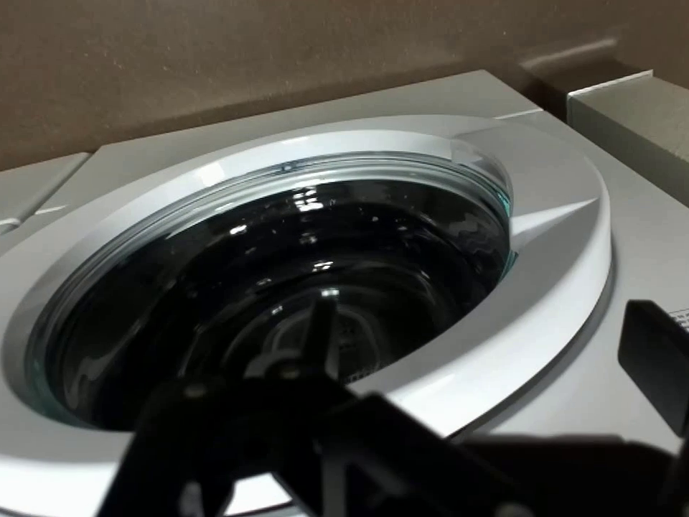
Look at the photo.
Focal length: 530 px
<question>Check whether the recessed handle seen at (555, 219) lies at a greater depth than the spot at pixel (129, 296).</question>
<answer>no</answer>
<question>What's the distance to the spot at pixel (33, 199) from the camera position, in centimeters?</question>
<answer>75.8 centimeters</answer>
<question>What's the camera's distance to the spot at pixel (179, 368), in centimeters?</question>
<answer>47.5 centimeters</answer>
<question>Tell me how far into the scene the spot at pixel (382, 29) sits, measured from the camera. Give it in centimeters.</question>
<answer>86.9 centimeters</answer>
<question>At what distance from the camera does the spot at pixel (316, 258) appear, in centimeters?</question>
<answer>56.3 centimeters</answer>
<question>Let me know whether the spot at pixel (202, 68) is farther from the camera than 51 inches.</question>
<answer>no</answer>
